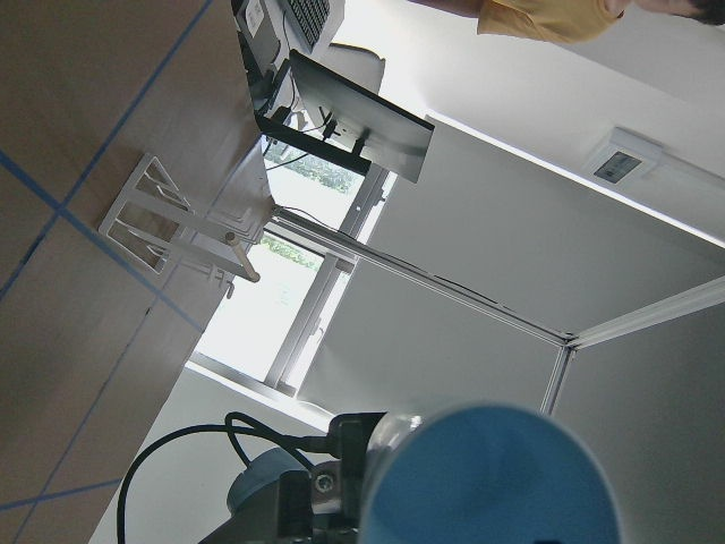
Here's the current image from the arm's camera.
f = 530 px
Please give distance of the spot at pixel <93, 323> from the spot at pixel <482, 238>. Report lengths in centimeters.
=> 234.9cm
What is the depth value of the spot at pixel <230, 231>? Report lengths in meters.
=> 0.717m
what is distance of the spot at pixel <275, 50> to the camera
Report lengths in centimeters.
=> 113.3cm
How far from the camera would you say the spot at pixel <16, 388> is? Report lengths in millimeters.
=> 695mm
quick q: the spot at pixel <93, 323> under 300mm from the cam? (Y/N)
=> N
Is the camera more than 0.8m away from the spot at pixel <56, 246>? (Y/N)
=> N
